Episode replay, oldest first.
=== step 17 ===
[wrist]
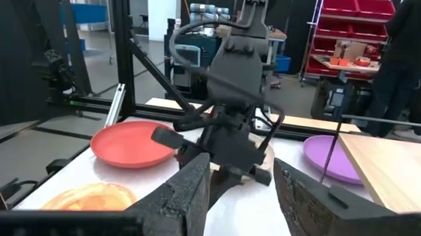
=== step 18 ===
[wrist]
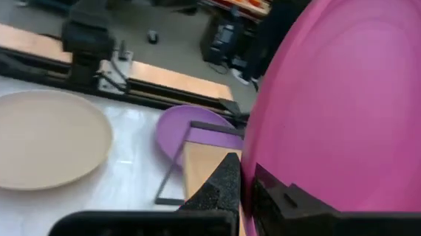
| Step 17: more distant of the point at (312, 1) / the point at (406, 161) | The point at (312, 1) |
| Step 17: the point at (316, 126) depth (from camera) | 734 mm |
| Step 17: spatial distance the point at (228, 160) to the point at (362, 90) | 2708 mm |
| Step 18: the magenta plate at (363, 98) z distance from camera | 130 mm |
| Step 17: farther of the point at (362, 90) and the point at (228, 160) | The point at (362, 90) |
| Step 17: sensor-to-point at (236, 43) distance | 274 mm |
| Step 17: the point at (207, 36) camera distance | 2516 mm |
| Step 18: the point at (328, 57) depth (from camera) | 114 mm |
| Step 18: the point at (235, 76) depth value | 2641 mm |
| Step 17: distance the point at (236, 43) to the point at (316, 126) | 560 mm |
